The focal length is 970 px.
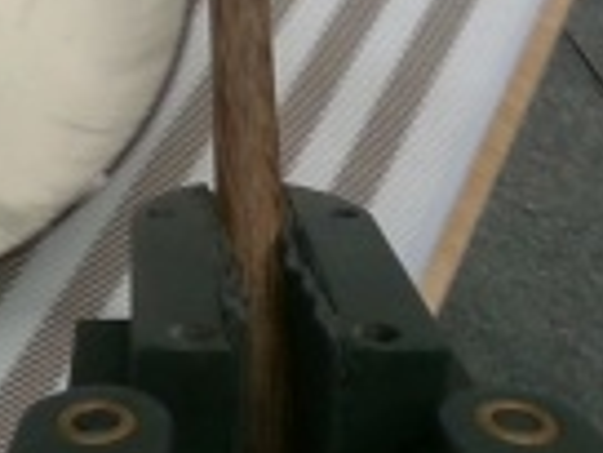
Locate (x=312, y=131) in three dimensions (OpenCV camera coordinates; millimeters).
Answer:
(2, -26, 266)

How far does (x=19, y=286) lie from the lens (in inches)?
9.15

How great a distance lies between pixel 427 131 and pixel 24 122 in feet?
0.36

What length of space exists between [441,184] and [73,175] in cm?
10.1

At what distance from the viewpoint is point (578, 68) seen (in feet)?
3.59

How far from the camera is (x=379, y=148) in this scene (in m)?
0.27

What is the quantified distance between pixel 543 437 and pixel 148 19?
19.4 cm

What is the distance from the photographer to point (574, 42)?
3.632 ft

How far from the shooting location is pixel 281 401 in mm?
92

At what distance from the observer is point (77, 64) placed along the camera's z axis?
248mm

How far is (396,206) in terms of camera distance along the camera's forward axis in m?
0.26

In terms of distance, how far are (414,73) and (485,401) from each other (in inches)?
8.31

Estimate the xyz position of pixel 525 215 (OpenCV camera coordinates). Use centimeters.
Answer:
(22.0, -1.2, 101.7)

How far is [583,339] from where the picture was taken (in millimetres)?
983

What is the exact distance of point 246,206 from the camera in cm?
10.5

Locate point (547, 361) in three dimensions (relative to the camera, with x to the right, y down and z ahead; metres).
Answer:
(0.229, 0.129, 0.968)

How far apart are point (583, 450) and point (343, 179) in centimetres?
19.4
